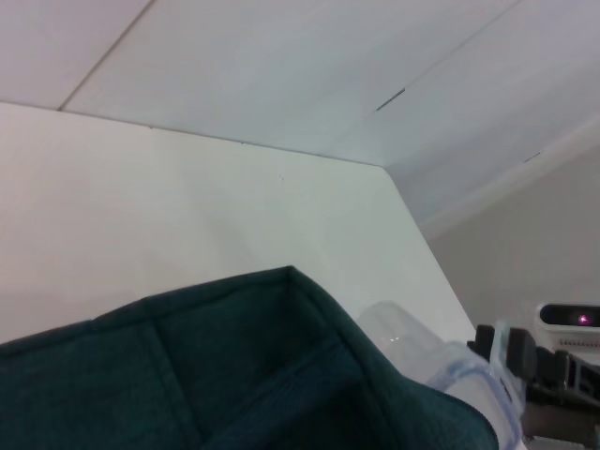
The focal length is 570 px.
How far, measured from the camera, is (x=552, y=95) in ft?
3.095

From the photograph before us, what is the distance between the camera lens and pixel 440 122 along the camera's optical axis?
85.2cm

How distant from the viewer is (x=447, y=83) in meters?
0.731

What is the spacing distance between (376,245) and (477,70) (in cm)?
25.9

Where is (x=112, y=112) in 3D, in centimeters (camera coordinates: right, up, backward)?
(-15.7, 9.9, -49.6)

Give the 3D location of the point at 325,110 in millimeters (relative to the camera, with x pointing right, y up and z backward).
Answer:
(36, 136, -659)

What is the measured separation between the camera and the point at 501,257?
159.6 cm

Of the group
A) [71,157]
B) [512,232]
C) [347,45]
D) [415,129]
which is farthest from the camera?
[512,232]

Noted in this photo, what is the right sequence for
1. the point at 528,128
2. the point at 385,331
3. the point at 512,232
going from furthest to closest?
the point at 512,232 > the point at 528,128 > the point at 385,331

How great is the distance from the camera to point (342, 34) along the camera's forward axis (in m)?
0.526

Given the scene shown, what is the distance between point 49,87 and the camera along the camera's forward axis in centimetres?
43.3

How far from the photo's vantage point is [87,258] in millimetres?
413

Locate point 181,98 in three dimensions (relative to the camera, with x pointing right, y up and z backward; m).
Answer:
(-0.102, 0.117, -0.517)

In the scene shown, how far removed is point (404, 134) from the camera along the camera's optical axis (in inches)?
33.02

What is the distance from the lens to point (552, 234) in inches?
60.26

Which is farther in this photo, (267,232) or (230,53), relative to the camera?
(267,232)

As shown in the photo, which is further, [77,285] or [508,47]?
[508,47]

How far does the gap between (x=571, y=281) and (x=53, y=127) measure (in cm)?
142.9

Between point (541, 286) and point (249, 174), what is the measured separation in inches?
46.88

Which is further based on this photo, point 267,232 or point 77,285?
point 267,232

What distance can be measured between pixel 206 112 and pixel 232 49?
9.3 centimetres

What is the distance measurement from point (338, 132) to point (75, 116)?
0.354 meters

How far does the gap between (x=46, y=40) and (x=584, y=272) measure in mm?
1470
